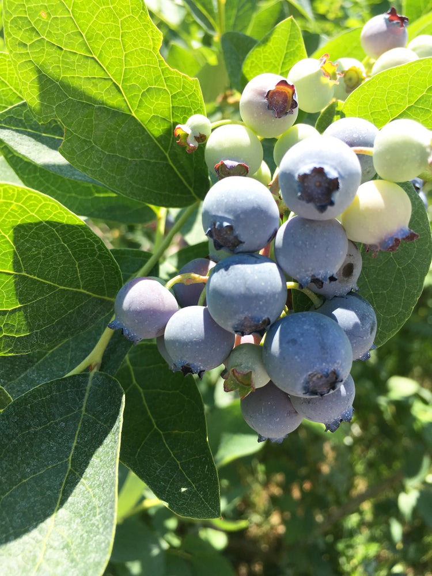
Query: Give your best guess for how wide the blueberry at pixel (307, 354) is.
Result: around 0.6 inches
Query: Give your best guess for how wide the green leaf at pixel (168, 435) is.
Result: around 0.8 inches
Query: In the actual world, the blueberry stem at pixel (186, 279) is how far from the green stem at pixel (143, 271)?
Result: around 0.9 inches
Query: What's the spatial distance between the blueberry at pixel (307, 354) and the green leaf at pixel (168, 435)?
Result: around 2.0 inches
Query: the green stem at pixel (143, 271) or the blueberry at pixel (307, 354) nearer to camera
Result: the blueberry
